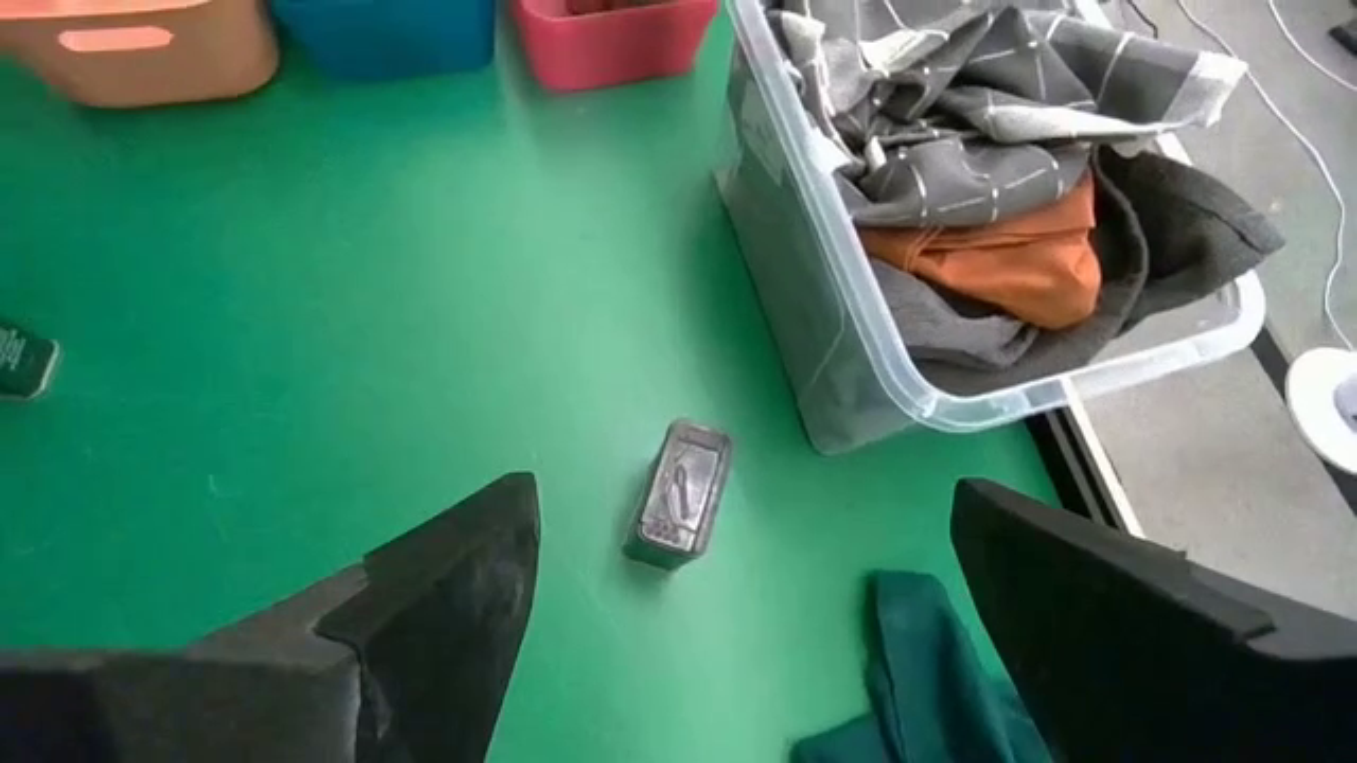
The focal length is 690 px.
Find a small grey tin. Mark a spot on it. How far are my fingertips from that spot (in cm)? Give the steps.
Where the fingertips would meet: at (752, 503), depth ≈ 10.9 cm
Small grey tin: at (679, 494), depth ≈ 29.8 cm
Forward = object depth - fingertip depth = 29.8 - 10.9 = 18.9 cm
Right of the fingertips ≈ -1.3 cm
Down from the fingertips ≈ 2.8 cm
Distance = √(forward² + right² + down²) = √(18.9² + (-1.3)² + 2.8²) = 19.2 cm
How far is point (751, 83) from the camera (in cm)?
34.9
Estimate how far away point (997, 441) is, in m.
0.427
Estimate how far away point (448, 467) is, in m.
0.368
